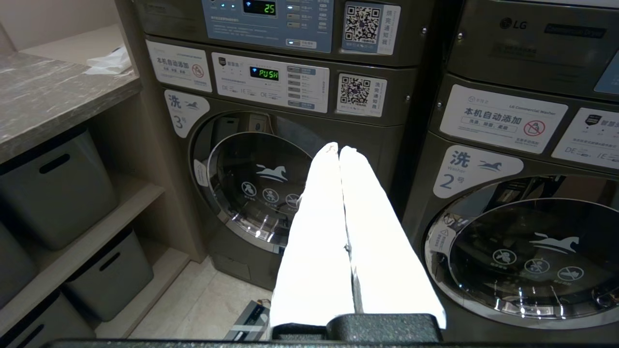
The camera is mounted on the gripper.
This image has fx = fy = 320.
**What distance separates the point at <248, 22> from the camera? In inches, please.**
25.3 inches.

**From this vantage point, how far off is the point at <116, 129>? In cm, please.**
103.7 centimeters.

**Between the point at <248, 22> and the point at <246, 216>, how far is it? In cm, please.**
63.5 centimeters.

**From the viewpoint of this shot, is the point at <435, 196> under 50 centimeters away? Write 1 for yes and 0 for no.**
0

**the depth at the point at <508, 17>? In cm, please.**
49.5 centimeters.

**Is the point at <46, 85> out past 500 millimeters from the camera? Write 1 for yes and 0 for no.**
1

